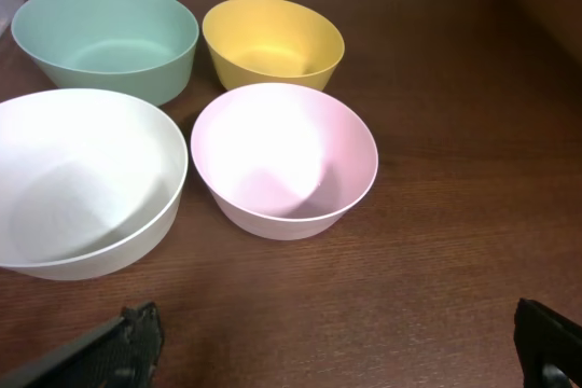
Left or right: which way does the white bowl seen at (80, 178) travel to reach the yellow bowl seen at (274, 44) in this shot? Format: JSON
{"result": "right"}
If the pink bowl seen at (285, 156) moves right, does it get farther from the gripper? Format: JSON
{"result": false}
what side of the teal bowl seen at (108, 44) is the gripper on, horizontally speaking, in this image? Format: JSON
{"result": "right"}
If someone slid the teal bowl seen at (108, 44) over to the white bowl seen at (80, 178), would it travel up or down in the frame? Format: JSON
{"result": "down"}
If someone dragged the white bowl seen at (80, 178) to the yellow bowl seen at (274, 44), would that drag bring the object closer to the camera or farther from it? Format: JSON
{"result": "farther"}
